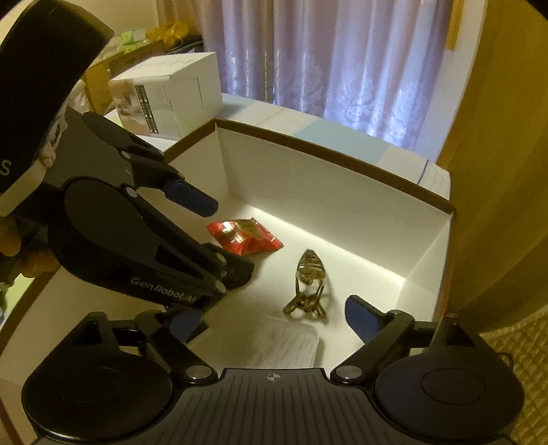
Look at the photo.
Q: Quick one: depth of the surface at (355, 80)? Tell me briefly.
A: That's 107.9 centimeters.
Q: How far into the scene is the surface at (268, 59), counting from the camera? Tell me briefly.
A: Roughly 117.4 centimeters.
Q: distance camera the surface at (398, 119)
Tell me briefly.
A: 109.1 centimeters, roughly.
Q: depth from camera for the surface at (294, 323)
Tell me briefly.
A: The depth is 20.7 centimeters.
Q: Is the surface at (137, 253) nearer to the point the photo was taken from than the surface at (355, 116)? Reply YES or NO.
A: YES
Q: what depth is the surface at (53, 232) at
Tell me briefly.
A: Somewhere near 6.6 centimeters.
